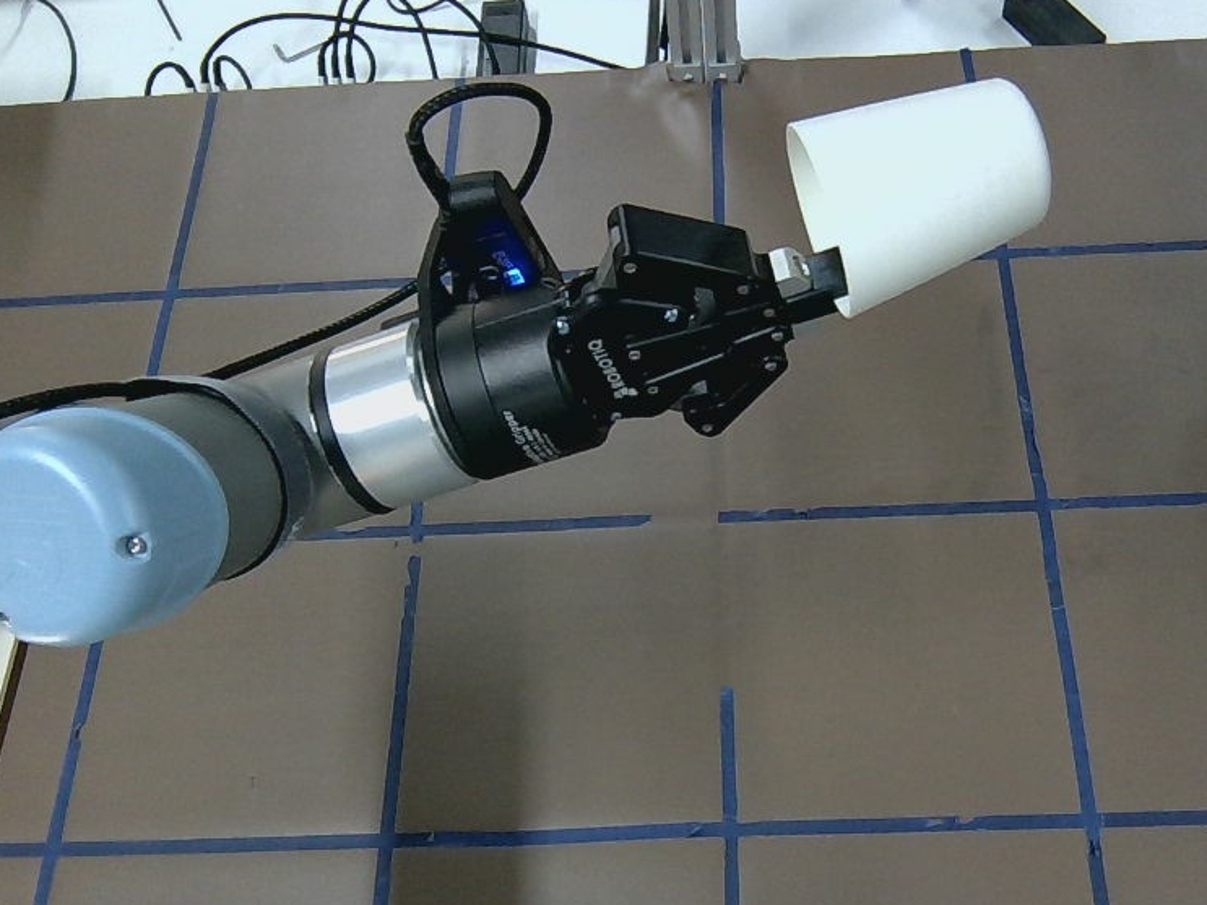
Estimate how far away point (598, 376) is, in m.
0.48
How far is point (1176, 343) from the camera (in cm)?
92.5
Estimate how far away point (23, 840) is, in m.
0.81
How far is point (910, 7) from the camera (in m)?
1.20
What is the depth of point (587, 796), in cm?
79.8
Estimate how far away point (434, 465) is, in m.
0.48
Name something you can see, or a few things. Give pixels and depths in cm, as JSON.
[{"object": "black power adapter", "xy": [1045, 17], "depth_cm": 115.2}]
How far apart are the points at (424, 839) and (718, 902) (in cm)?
21.0
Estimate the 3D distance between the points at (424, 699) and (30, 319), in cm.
52.3
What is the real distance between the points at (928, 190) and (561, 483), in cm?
54.1
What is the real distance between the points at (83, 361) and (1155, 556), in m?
0.90
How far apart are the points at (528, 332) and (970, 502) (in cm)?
50.7
